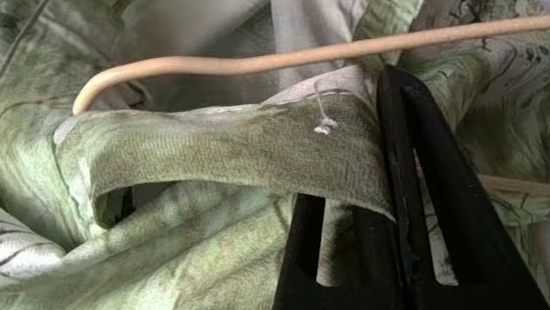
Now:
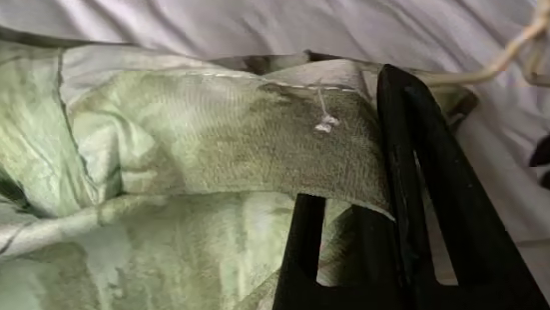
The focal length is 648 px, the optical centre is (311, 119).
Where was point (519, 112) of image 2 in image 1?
out of view
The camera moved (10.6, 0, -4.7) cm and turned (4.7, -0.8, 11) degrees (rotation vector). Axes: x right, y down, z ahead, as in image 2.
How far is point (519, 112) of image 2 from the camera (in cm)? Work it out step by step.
Same point in image 1: out of view, so can't triangulate
Depth by eye ≈ 51.8 cm
